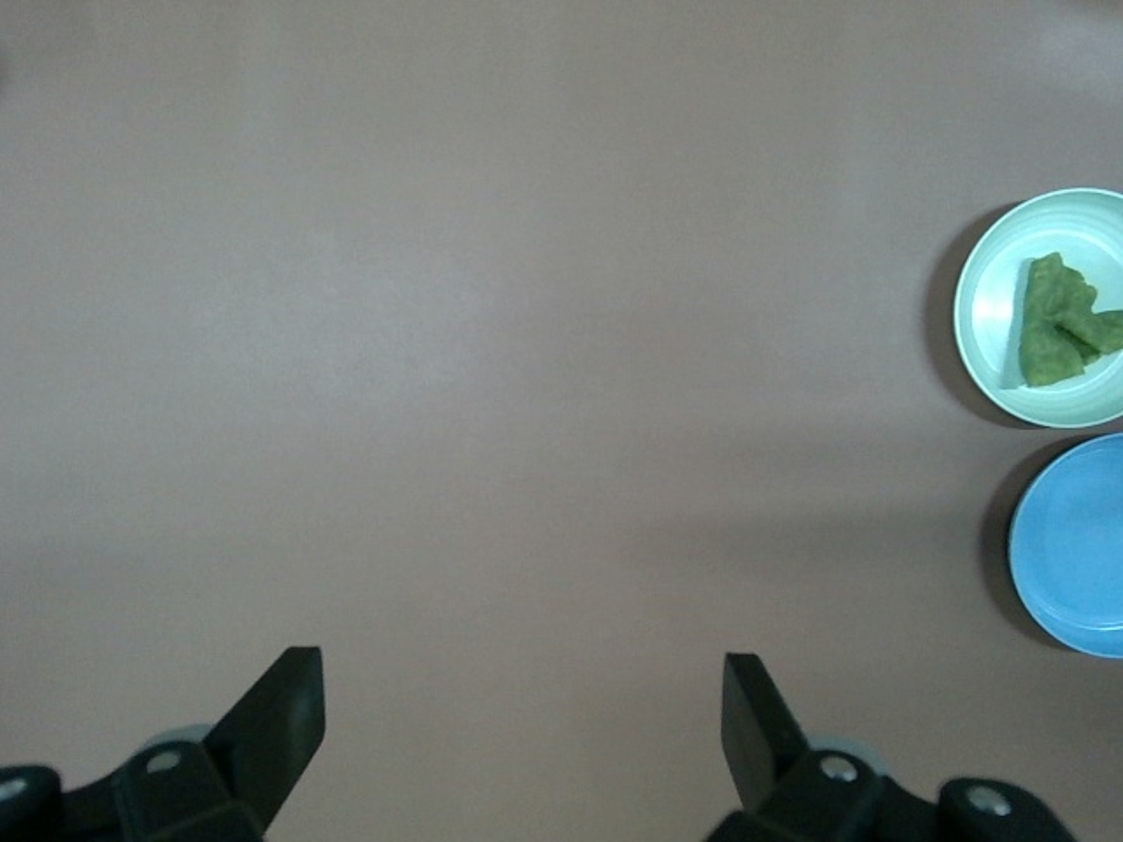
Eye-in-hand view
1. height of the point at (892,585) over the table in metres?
0.000 metres
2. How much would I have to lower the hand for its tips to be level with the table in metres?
0.436 metres
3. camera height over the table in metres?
0.597 metres
